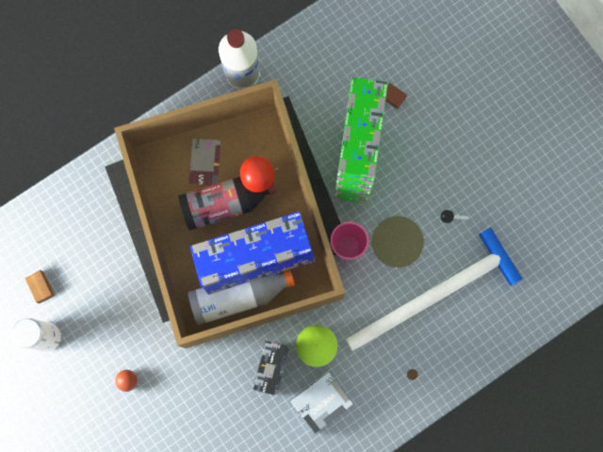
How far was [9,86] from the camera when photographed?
9.370ft

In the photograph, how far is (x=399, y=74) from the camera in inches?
73.90

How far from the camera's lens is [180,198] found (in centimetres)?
177.7

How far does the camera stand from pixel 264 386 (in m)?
1.614

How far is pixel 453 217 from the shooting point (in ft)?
5.996

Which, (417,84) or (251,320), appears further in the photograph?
(417,84)

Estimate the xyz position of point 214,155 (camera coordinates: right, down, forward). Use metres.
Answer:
(-0.163, -0.132, 1.849)

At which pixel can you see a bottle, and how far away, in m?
(239, 59), 1.731 m

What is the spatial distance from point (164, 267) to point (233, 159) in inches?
9.76

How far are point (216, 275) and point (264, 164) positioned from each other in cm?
21.4

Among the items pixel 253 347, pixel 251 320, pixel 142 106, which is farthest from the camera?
pixel 142 106

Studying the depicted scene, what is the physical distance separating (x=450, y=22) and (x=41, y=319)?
95.2cm

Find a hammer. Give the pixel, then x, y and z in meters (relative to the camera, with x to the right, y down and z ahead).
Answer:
(443,290), at (0.256, 0.117, 1.783)

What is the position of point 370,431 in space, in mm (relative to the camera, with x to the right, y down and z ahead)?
(124, 369, 1768)

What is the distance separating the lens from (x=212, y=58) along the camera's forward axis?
2.866m

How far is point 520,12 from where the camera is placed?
1896 millimetres

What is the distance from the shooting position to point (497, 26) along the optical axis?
6.206ft

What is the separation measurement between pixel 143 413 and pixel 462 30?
3.065 ft

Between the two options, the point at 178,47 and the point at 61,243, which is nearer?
the point at 61,243
